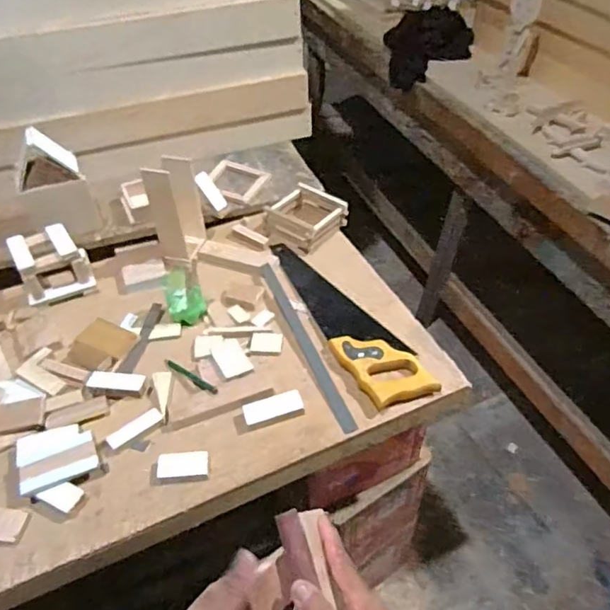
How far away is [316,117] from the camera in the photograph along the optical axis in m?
2.520

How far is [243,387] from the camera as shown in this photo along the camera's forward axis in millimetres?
743

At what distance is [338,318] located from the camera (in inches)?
35.07

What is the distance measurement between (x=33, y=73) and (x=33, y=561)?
2.800 feet

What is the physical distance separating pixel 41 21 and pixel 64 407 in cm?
69.3

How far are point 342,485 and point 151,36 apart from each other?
90.9cm

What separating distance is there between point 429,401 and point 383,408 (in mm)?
72

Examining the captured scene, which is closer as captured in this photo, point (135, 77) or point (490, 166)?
point (135, 77)

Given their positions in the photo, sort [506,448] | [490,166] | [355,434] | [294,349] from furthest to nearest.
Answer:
[506,448], [490,166], [294,349], [355,434]

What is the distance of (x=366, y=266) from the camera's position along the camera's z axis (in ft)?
3.085

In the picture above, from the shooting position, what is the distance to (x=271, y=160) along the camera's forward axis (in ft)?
3.947

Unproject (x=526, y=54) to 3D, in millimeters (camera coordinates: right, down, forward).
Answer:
(615, -683, 1539)

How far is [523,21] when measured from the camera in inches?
56.06

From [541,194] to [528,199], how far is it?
0.048m

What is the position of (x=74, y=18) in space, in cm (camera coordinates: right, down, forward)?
(-40.9, -50.2, 100.2)

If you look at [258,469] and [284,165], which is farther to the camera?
[284,165]

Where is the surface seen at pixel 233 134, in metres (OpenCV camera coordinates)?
(-0.153, -0.362, 1.197)

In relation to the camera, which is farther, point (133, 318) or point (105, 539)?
point (133, 318)

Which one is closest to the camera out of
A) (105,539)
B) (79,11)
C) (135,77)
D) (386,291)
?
(105,539)

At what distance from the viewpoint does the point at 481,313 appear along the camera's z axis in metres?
1.739

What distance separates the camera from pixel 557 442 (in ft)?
5.263

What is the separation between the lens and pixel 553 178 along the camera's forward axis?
121.2 cm

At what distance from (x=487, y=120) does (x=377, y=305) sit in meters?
0.809
